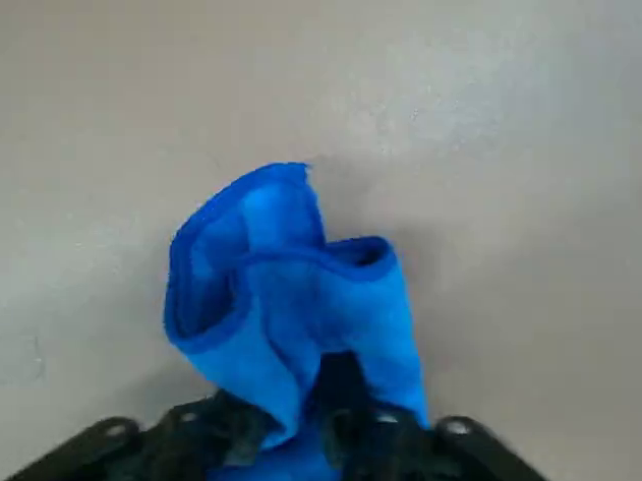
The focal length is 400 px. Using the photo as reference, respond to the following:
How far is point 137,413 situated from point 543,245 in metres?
0.190

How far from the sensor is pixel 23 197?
0.168m

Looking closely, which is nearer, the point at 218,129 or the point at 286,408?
the point at 286,408

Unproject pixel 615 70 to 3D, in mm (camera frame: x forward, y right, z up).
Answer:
(151, 114, 66)

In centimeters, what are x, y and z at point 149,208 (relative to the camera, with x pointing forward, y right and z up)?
(16.5, -7.2, 1.3)

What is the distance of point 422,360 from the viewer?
16.7 cm

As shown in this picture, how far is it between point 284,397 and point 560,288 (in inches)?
4.84

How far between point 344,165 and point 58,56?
0.125m

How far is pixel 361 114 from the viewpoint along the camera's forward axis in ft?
0.516

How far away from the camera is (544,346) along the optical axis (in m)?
0.164

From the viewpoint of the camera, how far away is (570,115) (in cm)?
15.4

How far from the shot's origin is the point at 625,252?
0.519 ft

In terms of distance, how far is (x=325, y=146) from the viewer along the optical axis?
0.159m

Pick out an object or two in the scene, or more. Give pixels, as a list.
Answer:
- blue cloth (284,294)

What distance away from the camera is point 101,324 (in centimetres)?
17.2

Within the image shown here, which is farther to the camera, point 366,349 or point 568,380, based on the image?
point 568,380
